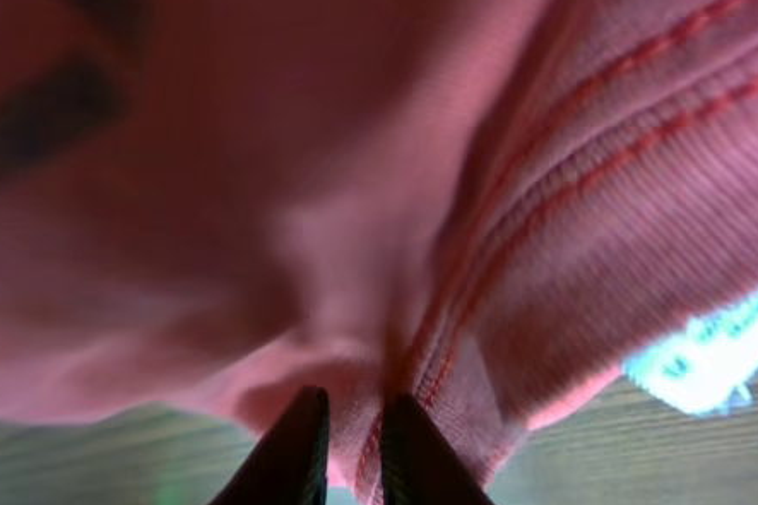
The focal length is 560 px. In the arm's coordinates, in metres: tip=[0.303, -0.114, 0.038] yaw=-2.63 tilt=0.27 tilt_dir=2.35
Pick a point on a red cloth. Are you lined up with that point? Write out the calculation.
Red cloth: at (248, 153)
Where the gripper would land: (342, 222)
Error right in the image ≈ -0.020 m
Error up in the image ≈ 0.022 m
Image right, in the arm's axes = (cos(yaw), sin(yaw)) = (cos(-2.63), sin(-2.63)) = (-0.872, -0.490)
Image up, in the arm's axes = (-sin(yaw), cos(yaw)) = (0.490, -0.872)
Move = error right · image right + error up · image up = -0.020 · (-0.872, -0.490) + 0.022 · (0.490, -0.872) = (0.028, -0.009) m
Target = tip + move = (0.303, -0.114) + (0.028, -0.009) = (0.331, -0.123) m
Distance to move = √(0.028² + (-0.009)²) = 0.029 m
Lined up (within 0.02 m)? 0.029 ≥ 0.02, so no
